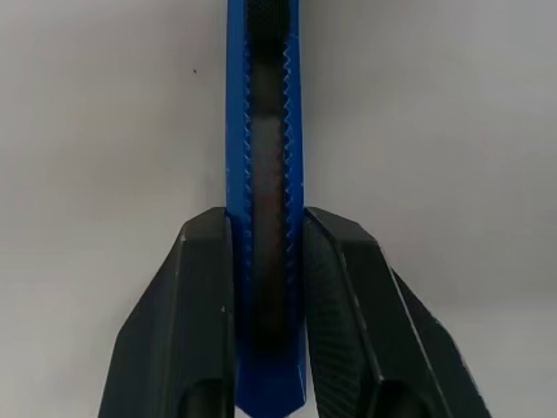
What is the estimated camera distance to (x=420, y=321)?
68 mm

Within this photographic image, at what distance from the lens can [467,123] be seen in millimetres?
112

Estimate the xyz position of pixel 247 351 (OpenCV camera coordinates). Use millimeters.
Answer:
(-6, 25, 89)

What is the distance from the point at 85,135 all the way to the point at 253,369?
0.06 m

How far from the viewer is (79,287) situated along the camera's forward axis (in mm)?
104

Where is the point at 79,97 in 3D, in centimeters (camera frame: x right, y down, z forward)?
(-4.3, -2.4, 10.7)

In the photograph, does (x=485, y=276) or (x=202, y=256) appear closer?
(x=202, y=256)

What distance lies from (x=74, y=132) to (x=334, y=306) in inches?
2.70

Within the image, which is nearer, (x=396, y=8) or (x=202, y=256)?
(x=202, y=256)

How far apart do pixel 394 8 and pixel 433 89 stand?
2.0cm

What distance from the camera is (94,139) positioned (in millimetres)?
106

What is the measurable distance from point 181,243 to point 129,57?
53mm

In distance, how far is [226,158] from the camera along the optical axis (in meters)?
0.10

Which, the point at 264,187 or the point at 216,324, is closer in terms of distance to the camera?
the point at 216,324

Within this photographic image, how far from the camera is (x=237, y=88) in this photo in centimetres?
9.7

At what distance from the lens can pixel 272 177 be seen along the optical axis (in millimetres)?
94

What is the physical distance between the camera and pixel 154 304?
0.228ft

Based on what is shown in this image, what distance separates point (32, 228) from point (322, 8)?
0.08 metres

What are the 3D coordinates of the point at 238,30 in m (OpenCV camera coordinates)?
(-0.008, -0.035, 0.099)

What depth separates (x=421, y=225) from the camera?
4.35 inches

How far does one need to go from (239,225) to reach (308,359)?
27 mm
